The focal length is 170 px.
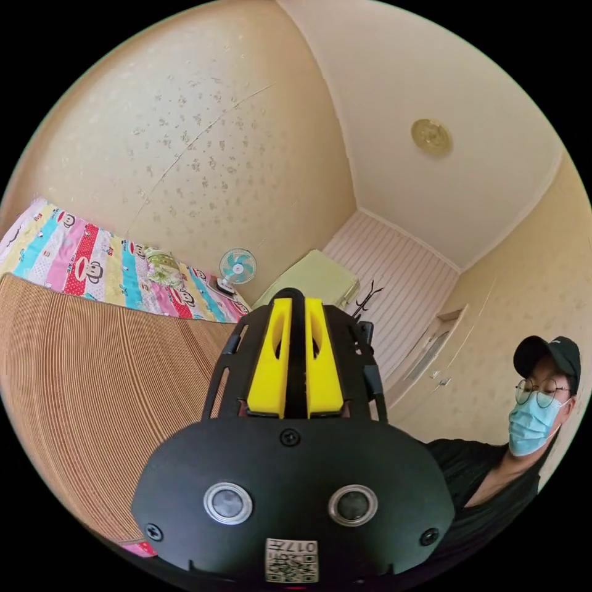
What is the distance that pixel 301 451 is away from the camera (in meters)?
0.043

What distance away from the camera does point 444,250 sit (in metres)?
1.989

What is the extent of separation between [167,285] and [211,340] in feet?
1.481

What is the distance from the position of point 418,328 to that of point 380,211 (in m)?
1.846

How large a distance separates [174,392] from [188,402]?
0.198 ft

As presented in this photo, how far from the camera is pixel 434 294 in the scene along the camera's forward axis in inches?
84.24

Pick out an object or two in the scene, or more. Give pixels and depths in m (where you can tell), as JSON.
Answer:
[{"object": "striped cartoon sheet", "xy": [92, 259]}, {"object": "person", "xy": [493, 468]}, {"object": "woven mat", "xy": [92, 382]}, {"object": "small fan", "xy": [237, 268], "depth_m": 1.408}]

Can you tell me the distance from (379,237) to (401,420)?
246.9cm

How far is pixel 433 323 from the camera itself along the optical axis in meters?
2.142

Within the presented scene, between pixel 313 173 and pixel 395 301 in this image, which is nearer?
pixel 313 173

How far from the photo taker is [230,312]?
124.9 centimetres

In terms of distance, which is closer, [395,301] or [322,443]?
[322,443]

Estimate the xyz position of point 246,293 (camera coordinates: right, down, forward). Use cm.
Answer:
(-61.1, -11.5, 202.1)

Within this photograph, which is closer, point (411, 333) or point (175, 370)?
point (175, 370)

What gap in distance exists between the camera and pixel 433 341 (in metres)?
2.000

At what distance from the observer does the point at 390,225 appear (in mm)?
2407

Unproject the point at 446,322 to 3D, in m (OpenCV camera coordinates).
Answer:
(2.218, 0.289, 2.022)

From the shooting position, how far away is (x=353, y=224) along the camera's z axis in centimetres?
259.3
